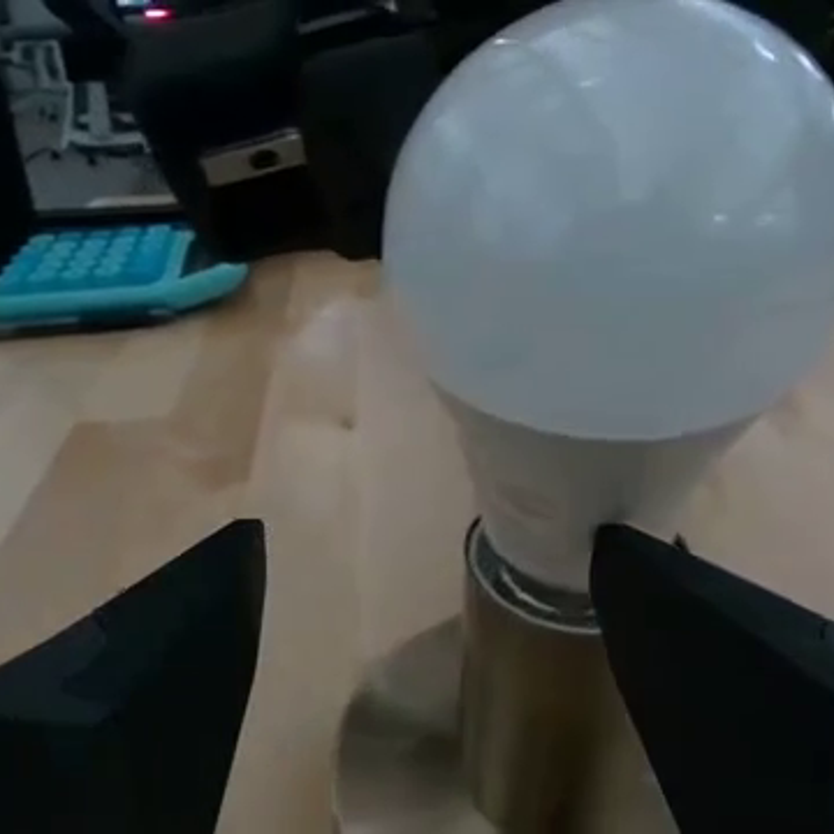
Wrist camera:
(1) offset fingertips→the shiny metal cylinder at (545, 791), gripper frame, all three axes
Answer in a sentence.
Solution: Move 1.2in right, 3.0in down and 1.1in forward.
(2) Alignment to the bulb at (628, 209), two components please: lateral and vertical. Tell me briefly.
Solution: 0.8in right and 1.9in up.
